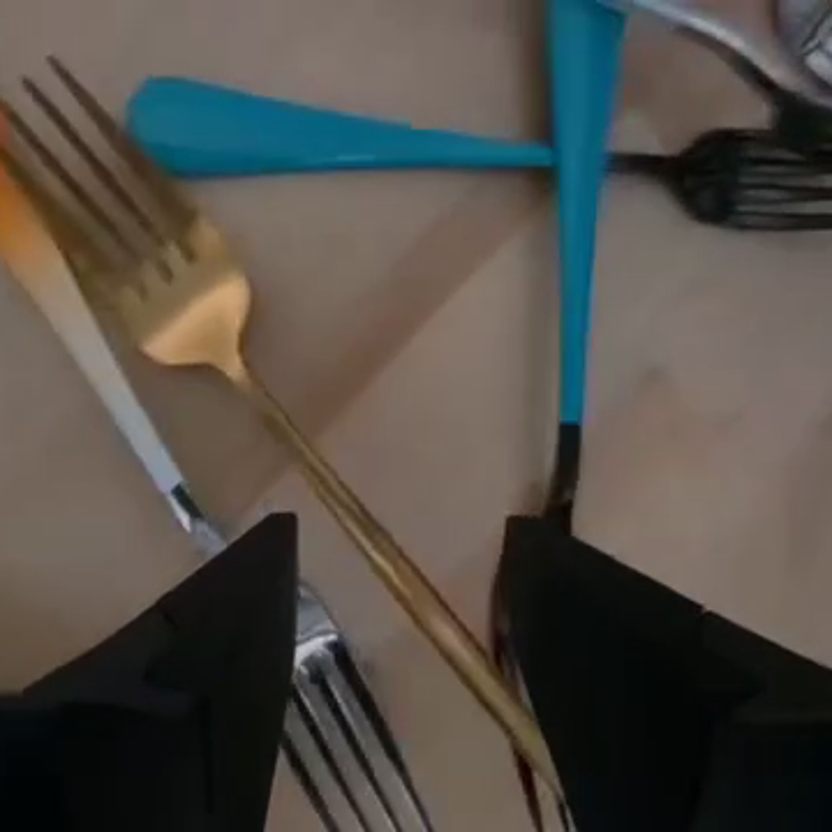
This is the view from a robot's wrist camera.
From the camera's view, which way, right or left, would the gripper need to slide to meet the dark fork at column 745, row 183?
right
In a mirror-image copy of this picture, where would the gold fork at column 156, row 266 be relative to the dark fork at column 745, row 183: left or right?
right
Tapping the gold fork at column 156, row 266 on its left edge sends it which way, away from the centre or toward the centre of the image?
toward the centre
